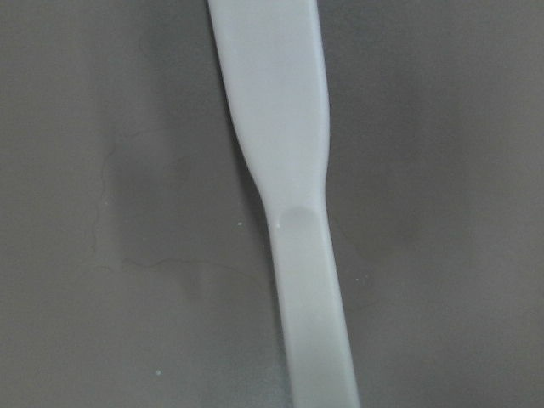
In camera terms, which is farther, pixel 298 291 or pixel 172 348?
pixel 172 348

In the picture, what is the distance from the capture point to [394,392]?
0.744 feet

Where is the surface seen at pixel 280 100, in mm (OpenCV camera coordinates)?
(3, -39, 149)

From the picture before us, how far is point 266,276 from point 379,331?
0.071 m

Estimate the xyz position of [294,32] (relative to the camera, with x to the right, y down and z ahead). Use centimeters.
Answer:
(0.8, -6.3, 14.5)

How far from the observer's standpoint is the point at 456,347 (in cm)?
22.2

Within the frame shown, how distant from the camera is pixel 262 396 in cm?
22.7

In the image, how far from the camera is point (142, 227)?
212 mm

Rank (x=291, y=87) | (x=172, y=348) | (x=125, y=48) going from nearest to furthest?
(x=291, y=87)
(x=125, y=48)
(x=172, y=348)

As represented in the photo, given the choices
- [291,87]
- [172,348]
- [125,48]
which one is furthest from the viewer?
[172,348]

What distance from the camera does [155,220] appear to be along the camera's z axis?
211 mm

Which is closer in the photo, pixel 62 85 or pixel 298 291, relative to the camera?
pixel 298 291

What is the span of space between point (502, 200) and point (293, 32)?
144 mm

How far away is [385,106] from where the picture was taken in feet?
0.657

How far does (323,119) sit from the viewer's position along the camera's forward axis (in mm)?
151

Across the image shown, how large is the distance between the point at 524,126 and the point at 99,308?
24.7 cm

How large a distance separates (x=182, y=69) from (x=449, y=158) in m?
0.144

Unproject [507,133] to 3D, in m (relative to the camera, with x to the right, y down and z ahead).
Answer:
(0.121, -0.036, 0.202)

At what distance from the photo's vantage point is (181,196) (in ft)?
0.686

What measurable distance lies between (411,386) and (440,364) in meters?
0.021

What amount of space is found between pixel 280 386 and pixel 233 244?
8.8 cm

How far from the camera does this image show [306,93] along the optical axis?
0.489 feet
